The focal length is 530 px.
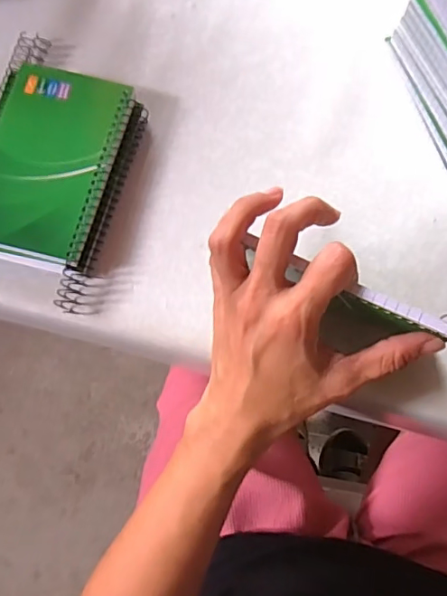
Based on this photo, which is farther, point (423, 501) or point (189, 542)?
point (423, 501)

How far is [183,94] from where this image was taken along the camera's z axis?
39.6 cm

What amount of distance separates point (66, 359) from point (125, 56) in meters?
0.832

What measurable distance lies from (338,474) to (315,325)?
703 mm

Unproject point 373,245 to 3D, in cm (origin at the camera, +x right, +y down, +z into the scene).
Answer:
(10.3, -3.6, 35.5)

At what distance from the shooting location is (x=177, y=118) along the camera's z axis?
1.281 feet

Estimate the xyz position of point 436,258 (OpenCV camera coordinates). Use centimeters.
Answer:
(14.5, -2.7, 35.0)

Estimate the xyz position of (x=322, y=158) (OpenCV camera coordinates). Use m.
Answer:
(0.072, -0.099, 0.376)

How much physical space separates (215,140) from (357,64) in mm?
121

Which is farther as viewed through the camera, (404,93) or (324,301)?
(404,93)

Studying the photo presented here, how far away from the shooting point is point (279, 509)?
1.478 ft

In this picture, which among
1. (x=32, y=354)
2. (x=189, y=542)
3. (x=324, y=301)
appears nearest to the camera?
(x=324, y=301)

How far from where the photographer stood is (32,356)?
44.59 inches

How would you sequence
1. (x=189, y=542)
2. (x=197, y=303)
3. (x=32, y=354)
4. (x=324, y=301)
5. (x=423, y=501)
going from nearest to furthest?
(x=324, y=301), (x=189, y=542), (x=197, y=303), (x=423, y=501), (x=32, y=354)

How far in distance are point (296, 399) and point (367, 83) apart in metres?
0.246

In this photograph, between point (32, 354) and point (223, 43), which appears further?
point (32, 354)

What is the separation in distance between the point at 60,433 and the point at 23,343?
203 millimetres

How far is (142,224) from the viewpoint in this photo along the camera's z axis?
373mm

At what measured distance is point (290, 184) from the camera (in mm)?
370

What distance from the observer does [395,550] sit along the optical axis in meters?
0.435

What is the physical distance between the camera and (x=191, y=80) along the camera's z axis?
40.0 cm

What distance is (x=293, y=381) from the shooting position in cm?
27.3

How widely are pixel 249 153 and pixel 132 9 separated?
151 mm
